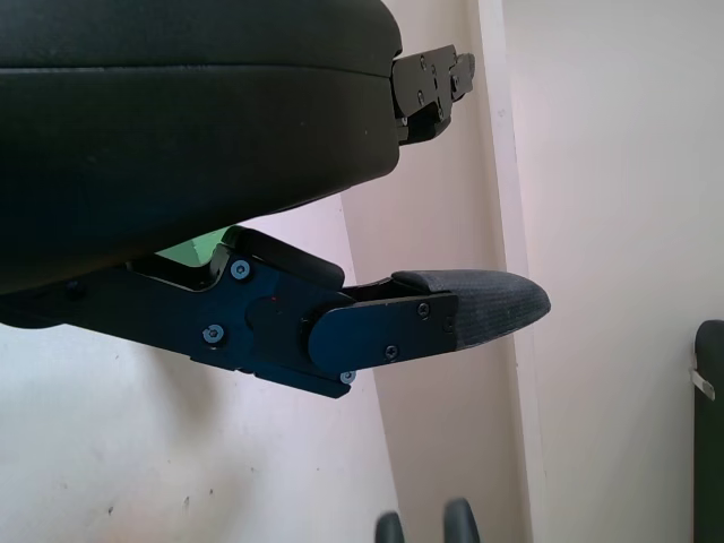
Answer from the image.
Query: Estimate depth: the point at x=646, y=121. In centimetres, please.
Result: 49.3 cm.
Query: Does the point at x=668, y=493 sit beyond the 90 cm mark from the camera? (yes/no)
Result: No.
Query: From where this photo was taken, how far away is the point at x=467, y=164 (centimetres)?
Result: 52.3 cm.
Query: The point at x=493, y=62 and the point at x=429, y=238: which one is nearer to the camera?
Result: The point at x=493, y=62.
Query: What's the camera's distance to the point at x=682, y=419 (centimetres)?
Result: 58.3 cm.
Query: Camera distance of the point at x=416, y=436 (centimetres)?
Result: 62.9 cm.
